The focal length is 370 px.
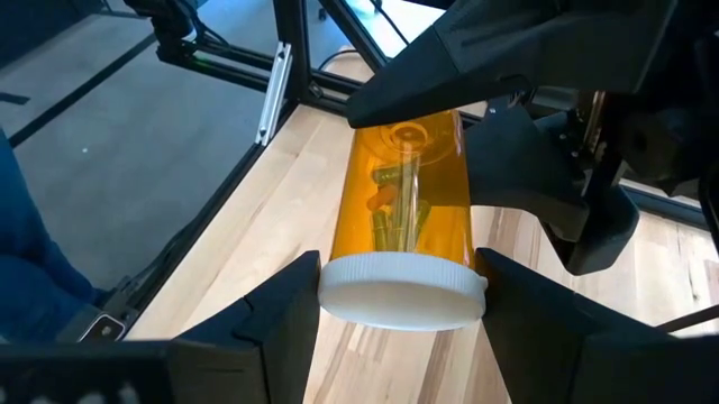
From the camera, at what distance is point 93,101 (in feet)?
5.590

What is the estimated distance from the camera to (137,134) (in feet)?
5.269

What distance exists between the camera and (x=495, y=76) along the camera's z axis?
96 millimetres

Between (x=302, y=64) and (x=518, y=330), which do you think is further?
(x=302, y=64)

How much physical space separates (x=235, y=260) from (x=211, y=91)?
1.613 metres

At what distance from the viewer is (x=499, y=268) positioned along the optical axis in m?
0.089

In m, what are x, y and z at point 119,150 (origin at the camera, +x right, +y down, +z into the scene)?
(-1.061, -0.217, 1.545)

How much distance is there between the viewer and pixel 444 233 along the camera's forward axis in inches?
3.60

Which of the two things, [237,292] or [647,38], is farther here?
[237,292]

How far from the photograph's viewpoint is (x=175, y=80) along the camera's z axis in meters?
1.830

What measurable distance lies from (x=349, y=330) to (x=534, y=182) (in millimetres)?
320

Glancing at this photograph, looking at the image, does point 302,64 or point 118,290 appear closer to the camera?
point 118,290

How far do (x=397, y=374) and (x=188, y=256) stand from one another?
281 millimetres

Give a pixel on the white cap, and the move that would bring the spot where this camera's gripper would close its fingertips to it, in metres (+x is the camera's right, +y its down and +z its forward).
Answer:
(336,294), offset (-0.018, 0.005, -0.017)

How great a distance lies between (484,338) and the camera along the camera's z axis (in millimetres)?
408

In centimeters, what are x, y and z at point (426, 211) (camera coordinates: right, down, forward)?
(1.5, 0.3, 9.4)

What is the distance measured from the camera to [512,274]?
8.6 centimetres
